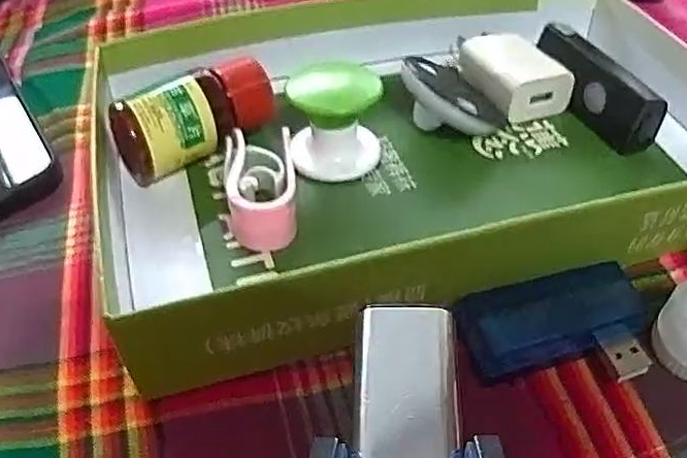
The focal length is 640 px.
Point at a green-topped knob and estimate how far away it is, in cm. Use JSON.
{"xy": [335, 118], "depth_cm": 20.1}
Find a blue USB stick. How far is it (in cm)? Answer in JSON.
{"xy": [552, 319], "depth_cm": 16.8}
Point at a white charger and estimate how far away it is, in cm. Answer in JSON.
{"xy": [518, 84], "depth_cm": 23.2}
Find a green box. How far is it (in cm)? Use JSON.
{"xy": [299, 314], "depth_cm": 15.3}
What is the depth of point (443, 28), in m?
0.27
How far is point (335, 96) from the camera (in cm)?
20.0
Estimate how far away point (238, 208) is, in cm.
18.1
